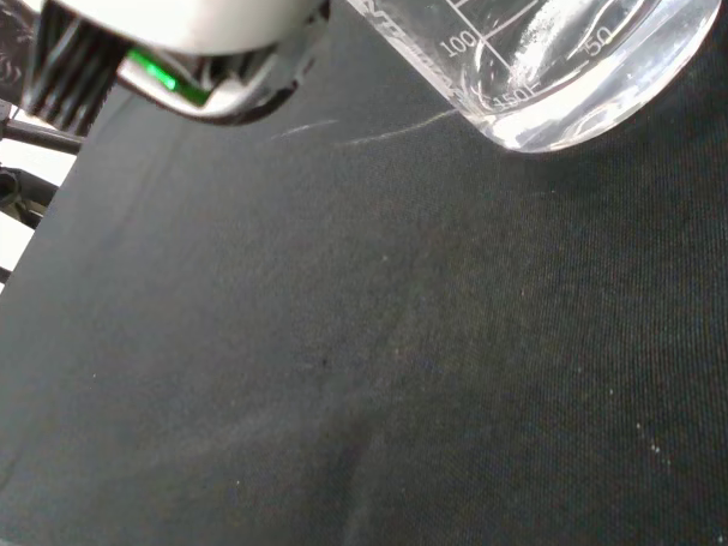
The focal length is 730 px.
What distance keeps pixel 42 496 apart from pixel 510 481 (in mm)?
230

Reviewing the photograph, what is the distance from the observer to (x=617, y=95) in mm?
152

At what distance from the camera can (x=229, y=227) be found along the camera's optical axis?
0.297 m

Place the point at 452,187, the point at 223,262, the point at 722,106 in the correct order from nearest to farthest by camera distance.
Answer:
1. the point at 722,106
2. the point at 452,187
3. the point at 223,262

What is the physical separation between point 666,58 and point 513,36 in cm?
3.2

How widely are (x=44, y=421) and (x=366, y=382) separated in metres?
0.223

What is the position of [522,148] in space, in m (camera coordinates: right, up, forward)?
(0.037, 0.029, 0.170)

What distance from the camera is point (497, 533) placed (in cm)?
12.6

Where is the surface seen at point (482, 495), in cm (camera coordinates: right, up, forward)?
(2.2, -4.0, 13.3)

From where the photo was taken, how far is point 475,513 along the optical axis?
132mm

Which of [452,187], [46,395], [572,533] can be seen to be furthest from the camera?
[46,395]

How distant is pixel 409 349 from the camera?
17.0 centimetres

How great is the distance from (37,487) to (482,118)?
0.243 meters

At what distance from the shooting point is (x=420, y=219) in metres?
0.196

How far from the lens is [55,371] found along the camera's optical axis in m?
0.368

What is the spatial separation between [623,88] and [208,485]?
0.482ft

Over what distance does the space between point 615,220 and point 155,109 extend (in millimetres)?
434

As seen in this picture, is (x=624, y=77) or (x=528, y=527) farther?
(x=624, y=77)

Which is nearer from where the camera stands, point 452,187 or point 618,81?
point 618,81

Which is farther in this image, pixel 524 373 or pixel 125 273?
pixel 125 273

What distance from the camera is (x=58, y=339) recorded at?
0.396 m

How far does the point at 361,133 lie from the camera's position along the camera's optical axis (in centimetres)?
25.2

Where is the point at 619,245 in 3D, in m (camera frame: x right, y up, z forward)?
(0.049, 0.005, 0.140)
